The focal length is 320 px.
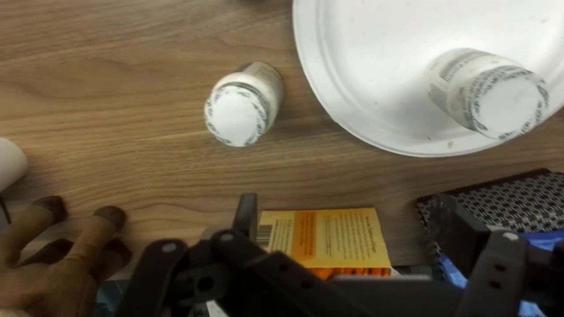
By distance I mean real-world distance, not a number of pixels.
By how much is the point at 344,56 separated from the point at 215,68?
10.7 centimetres

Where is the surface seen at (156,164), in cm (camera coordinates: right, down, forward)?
(-12.6, 0.4, 32.1)

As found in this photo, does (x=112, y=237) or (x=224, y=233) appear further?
(x=112, y=237)

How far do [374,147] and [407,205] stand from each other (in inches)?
2.69

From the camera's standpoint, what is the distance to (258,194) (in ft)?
1.05

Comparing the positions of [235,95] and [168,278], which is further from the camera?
[235,95]

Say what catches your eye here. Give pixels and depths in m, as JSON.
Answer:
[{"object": "pill bottle", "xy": [244, 104], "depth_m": 0.197}, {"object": "plated bottle", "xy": [480, 93], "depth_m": 0.181}, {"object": "plate", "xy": [374, 26], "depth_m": 0.246}]

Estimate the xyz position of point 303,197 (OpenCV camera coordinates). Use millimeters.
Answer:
(19, 37, 316)

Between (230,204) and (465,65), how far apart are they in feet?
0.77

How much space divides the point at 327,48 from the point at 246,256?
0.618 feet

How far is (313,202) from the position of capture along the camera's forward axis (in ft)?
1.04

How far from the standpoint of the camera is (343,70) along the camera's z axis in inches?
10.10

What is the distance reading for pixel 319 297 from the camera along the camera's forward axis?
0.260 feet

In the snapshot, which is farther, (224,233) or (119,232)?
(119,232)

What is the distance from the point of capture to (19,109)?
0.31 meters

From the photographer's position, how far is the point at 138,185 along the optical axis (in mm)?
333

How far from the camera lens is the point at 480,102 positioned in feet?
0.59

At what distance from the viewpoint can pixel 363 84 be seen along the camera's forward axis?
263 millimetres
